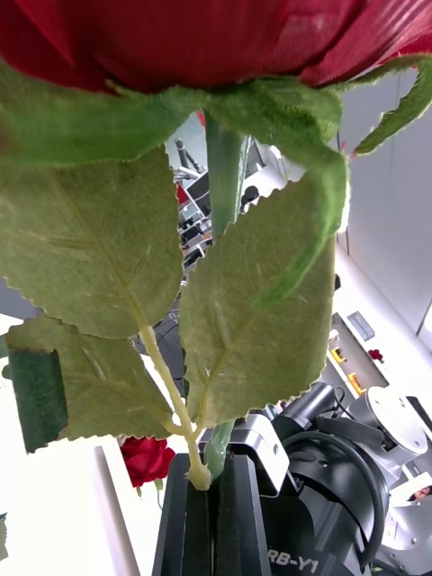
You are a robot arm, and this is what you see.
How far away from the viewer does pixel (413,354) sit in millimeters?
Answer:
4876 mm
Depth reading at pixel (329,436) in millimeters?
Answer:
283 mm
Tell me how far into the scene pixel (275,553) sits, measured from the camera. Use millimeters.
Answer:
199 mm
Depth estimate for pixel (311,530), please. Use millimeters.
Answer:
210 mm
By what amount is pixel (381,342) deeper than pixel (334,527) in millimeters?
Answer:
4759 mm
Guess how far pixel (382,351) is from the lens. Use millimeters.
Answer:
4937 mm
